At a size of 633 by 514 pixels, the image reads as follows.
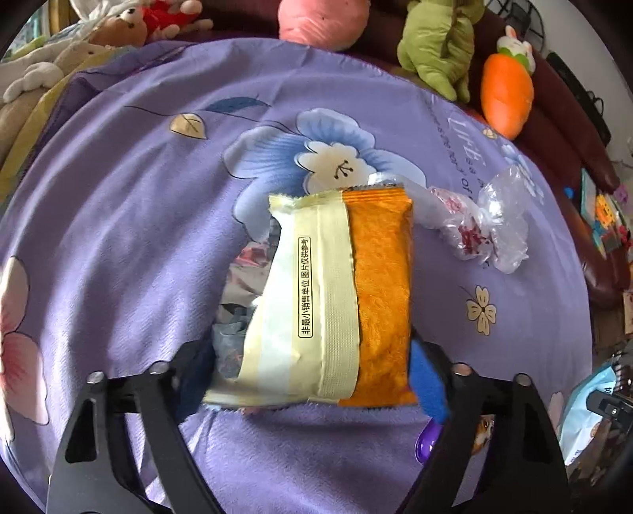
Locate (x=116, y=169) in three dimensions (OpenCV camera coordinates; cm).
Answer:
(-15.8, -7.2, 14.3)

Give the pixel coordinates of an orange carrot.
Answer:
(508, 93)

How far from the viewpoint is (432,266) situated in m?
0.16

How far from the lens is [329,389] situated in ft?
0.28

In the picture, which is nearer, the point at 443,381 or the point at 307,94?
the point at 443,381

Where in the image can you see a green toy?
(439, 43)

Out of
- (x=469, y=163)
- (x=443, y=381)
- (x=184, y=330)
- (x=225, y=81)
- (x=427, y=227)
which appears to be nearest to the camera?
(x=443, y=381)

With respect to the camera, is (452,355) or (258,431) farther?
(452,355)

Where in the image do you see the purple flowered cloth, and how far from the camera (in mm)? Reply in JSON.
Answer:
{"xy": [118, 237], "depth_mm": 123}

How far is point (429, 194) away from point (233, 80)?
9.77 inches

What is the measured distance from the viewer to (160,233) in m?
0.13

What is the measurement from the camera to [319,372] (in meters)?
0.09

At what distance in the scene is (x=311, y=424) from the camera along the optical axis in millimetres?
102

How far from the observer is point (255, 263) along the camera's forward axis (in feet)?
0.37

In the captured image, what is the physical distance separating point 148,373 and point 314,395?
64 mm

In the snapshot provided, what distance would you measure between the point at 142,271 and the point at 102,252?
0.04 m

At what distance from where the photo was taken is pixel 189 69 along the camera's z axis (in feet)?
0.66

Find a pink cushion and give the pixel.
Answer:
(320,19)

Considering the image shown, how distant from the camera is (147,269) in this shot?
4.80 inches

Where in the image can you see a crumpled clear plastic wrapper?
[486,229]

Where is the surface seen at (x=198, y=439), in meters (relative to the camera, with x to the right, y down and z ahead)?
(-0.056, 0.092, 0.088)

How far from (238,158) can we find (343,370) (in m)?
0.16
